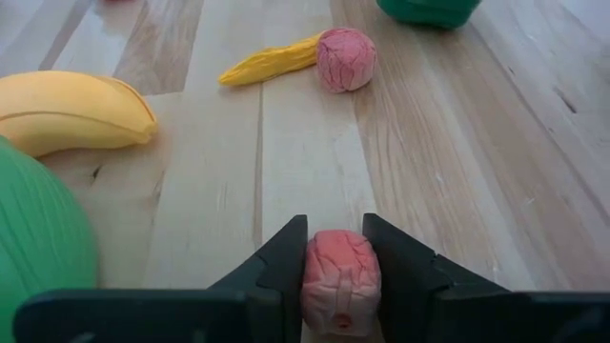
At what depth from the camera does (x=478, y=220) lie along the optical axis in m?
0.11

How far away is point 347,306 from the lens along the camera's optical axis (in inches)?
3.21

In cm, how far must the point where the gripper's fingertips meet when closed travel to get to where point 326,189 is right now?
2.0

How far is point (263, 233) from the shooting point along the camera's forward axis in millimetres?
117

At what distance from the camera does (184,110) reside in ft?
0.52

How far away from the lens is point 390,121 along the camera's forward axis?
14.2 cm

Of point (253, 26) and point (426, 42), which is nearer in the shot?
point (426, 42)

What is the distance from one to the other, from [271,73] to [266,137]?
40 mm

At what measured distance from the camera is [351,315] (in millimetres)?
83

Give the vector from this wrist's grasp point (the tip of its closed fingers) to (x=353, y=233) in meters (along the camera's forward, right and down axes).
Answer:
(-0.013, 0.004, 0.000)

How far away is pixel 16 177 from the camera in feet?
0.33

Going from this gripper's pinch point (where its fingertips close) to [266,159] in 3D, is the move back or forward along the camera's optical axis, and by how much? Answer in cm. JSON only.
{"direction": "forward", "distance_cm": 2.7}

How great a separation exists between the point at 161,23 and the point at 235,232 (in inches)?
6.61

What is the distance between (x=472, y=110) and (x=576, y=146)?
0.04 metres

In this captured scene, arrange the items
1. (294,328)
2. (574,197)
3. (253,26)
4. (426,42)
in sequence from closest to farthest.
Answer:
1. (294,328)
2. (574,197)
3. (426,42)
4. (253,26)

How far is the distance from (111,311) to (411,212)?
102 millimetres

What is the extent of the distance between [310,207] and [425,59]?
0.10 m

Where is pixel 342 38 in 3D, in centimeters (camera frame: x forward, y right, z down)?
(14.1, 1.6, -6.1)

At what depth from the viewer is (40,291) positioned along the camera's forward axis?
0.08 meters

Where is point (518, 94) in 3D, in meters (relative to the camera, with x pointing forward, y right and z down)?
(0.144, 0.099, -0.037)

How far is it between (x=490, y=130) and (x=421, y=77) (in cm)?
4.3

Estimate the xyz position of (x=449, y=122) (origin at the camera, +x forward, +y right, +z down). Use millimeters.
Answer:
(139, 64, -23)

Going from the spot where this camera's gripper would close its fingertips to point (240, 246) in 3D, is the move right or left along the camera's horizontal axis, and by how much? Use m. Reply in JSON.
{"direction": "left", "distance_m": 0.035}

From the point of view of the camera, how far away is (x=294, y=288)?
0.07m

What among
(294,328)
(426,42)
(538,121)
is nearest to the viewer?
(294,328)

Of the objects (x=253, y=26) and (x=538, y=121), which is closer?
(x=538, y=121)

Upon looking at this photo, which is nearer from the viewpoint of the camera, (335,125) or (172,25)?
(335,125)
